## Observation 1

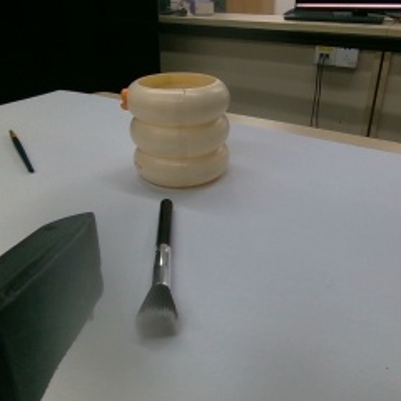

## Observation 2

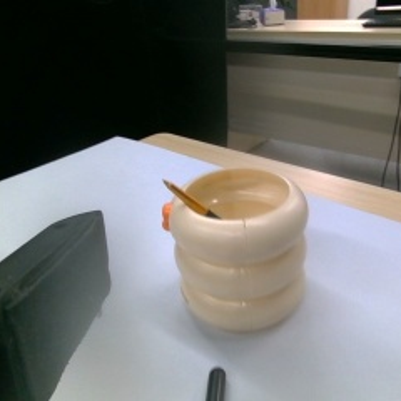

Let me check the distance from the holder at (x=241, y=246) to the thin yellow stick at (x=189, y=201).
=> 50 millimetres
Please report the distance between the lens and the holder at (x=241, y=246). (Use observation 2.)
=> 228 millimetres
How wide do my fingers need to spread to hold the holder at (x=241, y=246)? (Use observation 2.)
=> 95 millimetres
